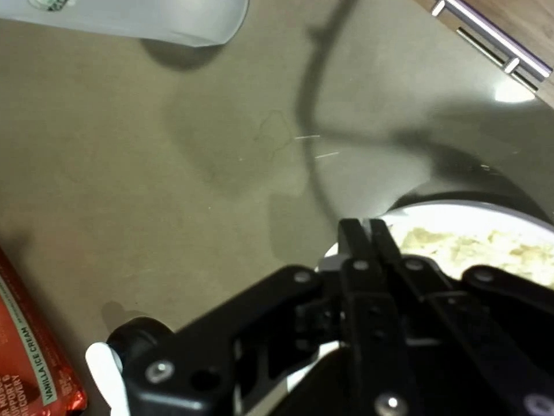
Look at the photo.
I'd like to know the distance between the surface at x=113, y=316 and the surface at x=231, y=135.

234 mm

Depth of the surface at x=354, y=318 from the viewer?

95 mm

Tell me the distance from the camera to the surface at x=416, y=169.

262 mm

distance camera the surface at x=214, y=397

87 mm

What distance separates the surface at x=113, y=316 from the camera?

430 mm

